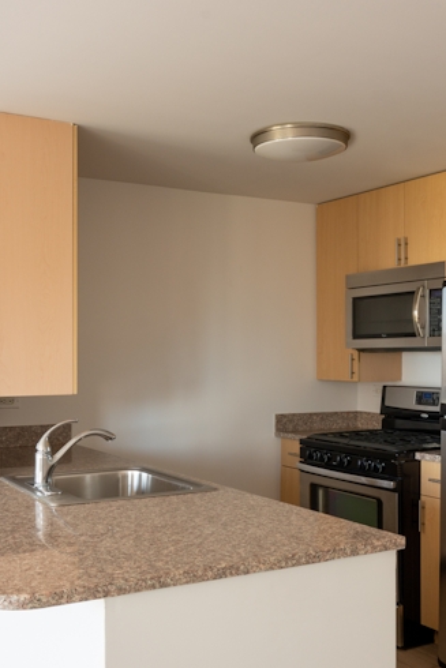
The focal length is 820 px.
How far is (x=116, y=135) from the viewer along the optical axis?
10.7 ft

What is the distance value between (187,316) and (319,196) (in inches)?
39.1

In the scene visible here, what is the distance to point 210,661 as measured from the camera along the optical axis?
1698 mm

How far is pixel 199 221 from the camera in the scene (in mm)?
4381

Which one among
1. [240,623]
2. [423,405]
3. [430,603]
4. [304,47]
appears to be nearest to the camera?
[240,623]

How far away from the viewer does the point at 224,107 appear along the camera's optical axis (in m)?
2.89

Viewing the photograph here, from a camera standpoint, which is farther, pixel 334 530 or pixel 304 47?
pixel 304 47

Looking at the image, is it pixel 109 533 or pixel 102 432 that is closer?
pixel 109 533

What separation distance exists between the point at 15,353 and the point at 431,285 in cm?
192

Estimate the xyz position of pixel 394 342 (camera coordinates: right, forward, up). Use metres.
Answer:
(0.85, 4.04, -0.05)

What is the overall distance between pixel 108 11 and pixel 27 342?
4.13ft

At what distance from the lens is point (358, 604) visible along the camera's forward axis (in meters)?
1.89

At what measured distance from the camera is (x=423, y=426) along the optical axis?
4336mm

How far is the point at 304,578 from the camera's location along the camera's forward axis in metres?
1.81

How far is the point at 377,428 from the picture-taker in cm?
468

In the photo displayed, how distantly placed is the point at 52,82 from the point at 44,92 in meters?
0.10

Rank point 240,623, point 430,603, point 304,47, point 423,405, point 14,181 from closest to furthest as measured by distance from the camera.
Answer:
point 240,623 < point 304,47 < point 14,181 < point 430,603 < point 423,405

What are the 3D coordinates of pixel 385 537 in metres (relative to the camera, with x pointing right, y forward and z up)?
(0.38, 1.93, -0.48)

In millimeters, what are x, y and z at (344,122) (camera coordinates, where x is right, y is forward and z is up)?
(453, 3063, 789)

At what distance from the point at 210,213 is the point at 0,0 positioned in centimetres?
245

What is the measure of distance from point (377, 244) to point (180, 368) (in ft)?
3.95

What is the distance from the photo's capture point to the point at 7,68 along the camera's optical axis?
97.9 inches

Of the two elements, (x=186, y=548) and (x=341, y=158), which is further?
(x=341, y=158)
